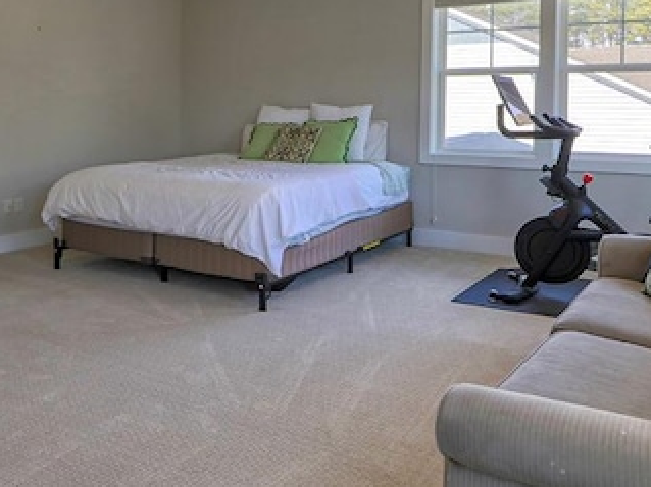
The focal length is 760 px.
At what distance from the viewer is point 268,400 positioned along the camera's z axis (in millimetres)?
3035

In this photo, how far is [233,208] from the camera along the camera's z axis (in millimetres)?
4467

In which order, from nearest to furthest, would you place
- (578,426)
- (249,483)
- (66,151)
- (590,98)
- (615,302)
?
(578,426) → (249,483) → (615,302) → (590,98) → (66,151)

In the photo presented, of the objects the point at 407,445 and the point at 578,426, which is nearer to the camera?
the point at 578,426

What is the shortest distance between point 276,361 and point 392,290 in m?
1.53

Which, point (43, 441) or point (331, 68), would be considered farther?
point (331, 68)

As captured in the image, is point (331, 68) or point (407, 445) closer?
point (407, 445)

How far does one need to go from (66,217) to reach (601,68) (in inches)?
152

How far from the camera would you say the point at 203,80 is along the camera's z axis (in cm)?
734

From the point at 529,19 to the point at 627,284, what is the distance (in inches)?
122

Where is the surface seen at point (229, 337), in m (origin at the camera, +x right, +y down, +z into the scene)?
(-0.49, 0.48, 3.87)

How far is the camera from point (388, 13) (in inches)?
244

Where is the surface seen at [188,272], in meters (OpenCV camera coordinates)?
(-0.91, 0.19, 5.08)

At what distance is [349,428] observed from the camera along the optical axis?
2.75 m

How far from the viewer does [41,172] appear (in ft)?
20.6

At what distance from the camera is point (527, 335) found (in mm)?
3897

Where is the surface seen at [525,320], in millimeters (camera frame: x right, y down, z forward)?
(1105, 431, 4175)

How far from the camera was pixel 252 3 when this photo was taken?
6921 millimetres

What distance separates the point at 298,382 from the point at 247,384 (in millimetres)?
217

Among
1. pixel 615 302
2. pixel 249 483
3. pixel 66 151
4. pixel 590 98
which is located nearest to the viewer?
pixel 249 483

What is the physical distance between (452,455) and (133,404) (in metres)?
1.80

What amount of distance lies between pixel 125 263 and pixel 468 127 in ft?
9.32

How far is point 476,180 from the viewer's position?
5.98 meters
